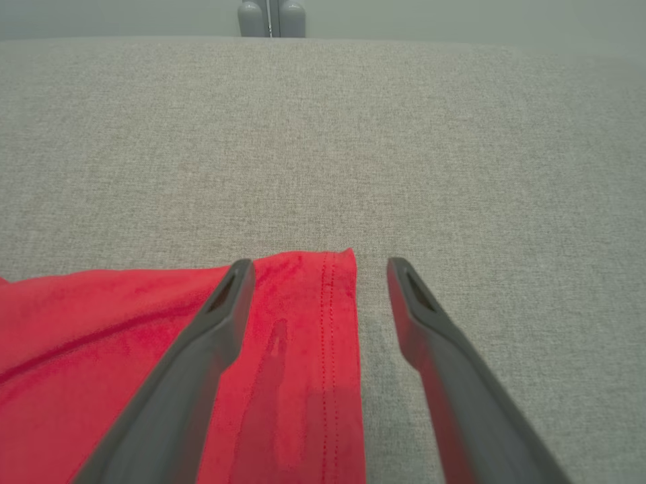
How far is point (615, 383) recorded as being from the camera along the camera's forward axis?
0.177m

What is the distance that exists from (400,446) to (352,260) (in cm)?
9.3

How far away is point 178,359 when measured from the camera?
0.227ft

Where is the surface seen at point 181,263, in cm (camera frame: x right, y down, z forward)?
(-7.9, 1.2, 18.1)

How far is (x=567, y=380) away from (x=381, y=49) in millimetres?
270

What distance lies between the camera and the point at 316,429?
152 mm

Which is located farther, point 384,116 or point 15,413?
point 384,116

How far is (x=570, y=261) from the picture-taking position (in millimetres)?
202

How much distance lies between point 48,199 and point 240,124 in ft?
0.428

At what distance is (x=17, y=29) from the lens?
51.3 cm

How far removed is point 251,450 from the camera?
147 mm

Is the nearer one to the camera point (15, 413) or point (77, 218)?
point (15, 413)

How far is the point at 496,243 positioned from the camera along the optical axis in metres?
0.203

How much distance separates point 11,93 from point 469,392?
347 mm

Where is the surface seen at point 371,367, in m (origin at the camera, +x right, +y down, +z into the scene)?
(0.025, 0.064, 0.169)

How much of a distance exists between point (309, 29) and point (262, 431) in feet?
1.961

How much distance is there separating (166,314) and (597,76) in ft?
1.255

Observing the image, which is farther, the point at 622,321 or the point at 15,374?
the point at 622,321

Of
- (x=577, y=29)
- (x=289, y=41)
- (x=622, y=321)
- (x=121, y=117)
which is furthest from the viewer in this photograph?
(x=577, y=29)

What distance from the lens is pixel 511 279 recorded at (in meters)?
0.194

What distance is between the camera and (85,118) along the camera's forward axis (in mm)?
223

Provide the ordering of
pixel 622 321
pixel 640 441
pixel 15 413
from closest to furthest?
pixel 15 413 → pixel 640 441 → pixel 622 321

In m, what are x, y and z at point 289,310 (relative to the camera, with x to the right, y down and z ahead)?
(-0.017, 0.036, 0.172)
